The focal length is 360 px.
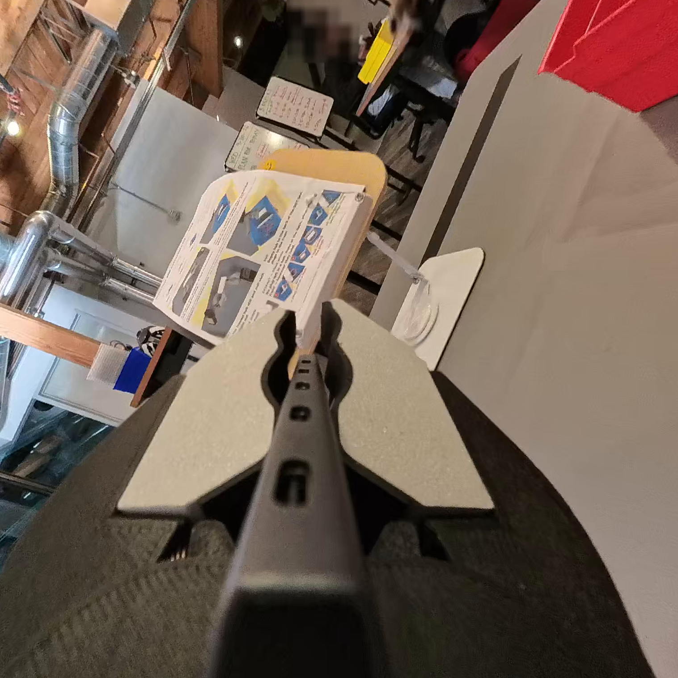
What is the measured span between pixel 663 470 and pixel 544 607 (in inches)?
9.51

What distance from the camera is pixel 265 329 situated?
0.109 meters

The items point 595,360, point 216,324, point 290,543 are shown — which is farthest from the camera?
point 216,324

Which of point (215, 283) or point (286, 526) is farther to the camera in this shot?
point (215, 283)

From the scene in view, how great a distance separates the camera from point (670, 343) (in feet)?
0.843

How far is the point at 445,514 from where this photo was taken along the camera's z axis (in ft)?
0.210

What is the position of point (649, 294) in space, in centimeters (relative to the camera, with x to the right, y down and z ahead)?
(21.9, -3.2, 28.2)

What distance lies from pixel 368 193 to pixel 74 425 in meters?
5.221

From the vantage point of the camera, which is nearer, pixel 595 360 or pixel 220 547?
pixel 220 547

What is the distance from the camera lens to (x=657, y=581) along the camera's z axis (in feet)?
0.697

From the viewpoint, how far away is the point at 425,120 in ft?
10.196

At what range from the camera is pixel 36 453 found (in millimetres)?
4062

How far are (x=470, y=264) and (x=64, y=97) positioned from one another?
359.3 centimetres

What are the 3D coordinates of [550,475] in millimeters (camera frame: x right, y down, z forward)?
(156, 102, 288)

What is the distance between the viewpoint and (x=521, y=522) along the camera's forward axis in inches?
2.51

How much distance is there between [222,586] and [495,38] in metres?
3.109

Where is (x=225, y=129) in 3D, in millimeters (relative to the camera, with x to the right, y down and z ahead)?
(-1512, -2717, 4514)

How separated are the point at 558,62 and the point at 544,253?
0.166 meters

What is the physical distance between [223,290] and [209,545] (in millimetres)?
519

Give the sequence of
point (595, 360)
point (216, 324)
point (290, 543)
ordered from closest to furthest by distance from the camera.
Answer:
point (290, 543), point (595, 360), point (216, 324)

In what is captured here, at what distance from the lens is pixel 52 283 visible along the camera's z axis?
3.493 meters

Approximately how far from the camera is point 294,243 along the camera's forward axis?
1.661 ft
